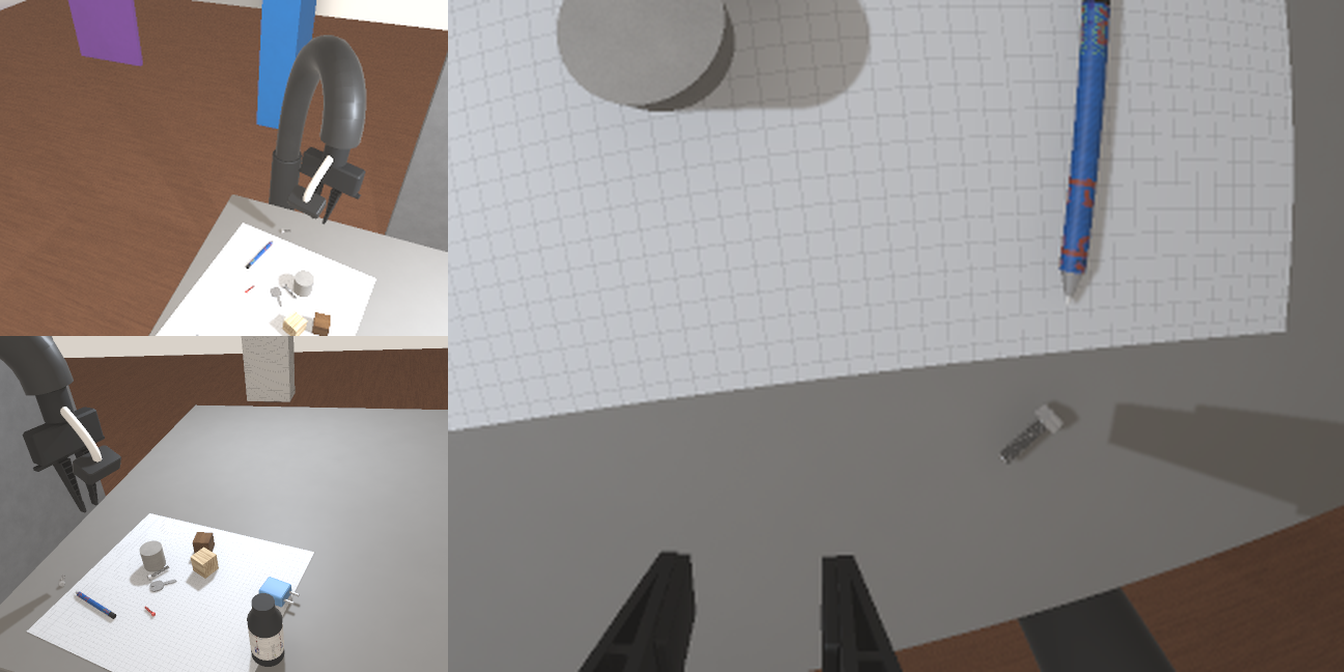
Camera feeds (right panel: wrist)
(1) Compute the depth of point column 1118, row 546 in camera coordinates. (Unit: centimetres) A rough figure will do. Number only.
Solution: 26
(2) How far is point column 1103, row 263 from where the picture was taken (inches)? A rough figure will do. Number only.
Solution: 9
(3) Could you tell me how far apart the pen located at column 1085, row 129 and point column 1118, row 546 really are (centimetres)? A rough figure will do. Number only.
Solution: 16
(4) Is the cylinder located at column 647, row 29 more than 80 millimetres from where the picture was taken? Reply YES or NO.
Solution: YES.
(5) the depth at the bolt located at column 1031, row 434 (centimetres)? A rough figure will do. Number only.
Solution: 23
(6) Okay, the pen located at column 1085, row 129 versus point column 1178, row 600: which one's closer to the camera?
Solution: pen located at column 1085, row 129
